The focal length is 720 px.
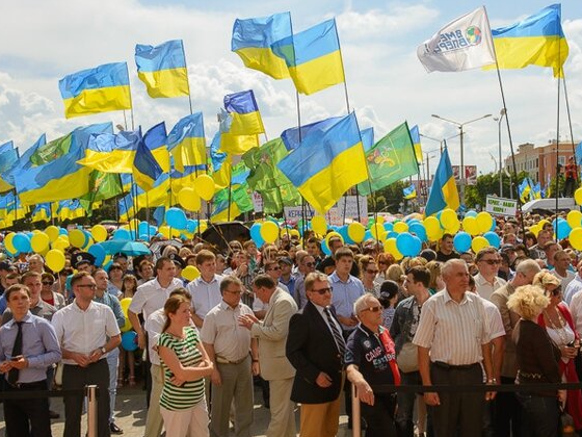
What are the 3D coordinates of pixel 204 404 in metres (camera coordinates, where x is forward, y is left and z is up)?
(6.21, 0.74, -1.59)

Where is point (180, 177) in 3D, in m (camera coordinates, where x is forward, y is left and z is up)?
(21.79, 3.31, 1.23)

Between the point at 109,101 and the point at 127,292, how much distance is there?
9715 mm

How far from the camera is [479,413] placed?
5.73 metres

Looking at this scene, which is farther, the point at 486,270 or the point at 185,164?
the point at 185,164

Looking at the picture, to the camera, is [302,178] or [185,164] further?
[185,164]

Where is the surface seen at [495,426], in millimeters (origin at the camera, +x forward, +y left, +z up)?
(6595, -1876, -1904)

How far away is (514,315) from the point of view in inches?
253

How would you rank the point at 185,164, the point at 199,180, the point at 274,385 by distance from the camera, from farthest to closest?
the point at 185,164, the point at 199,180, the point at 274,385

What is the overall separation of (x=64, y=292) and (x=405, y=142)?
890 centimetres

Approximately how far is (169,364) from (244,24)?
11.6 metres

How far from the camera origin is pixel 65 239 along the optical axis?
18.5m

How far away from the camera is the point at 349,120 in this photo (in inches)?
527

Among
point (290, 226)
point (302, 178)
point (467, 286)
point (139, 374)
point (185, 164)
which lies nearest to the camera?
point (467, 286)

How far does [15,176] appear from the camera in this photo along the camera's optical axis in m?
21.2

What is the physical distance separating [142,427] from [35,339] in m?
2.54

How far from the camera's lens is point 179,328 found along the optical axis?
599 centimetres

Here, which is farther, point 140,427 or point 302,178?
point 302,178

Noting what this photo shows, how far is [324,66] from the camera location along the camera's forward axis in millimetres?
15216

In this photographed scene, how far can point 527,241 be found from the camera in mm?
15561

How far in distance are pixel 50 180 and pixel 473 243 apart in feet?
35.5

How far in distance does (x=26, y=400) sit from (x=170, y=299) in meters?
1.65

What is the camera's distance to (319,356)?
6.22 metres
